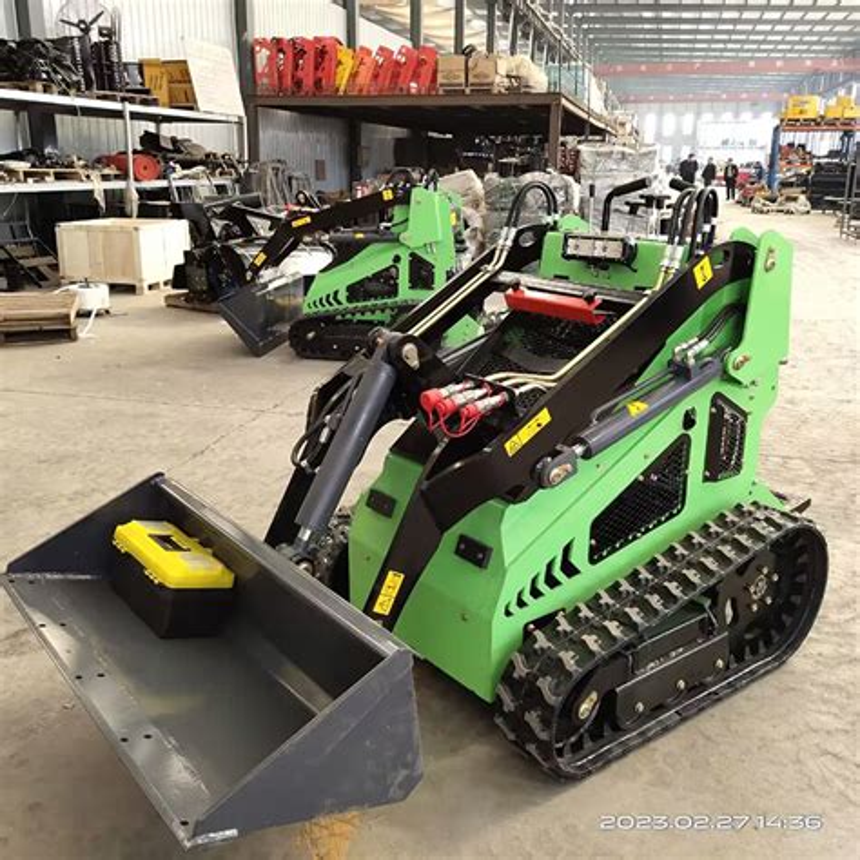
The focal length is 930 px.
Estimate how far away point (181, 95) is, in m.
11.74
